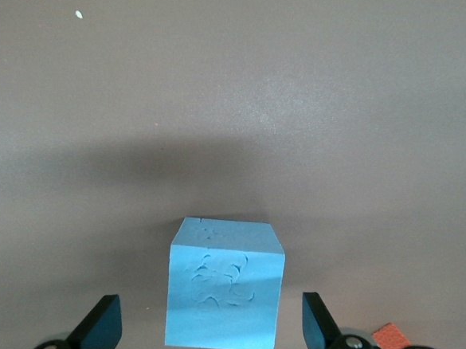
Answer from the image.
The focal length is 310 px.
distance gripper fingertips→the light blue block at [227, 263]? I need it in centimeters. 2.1 cm
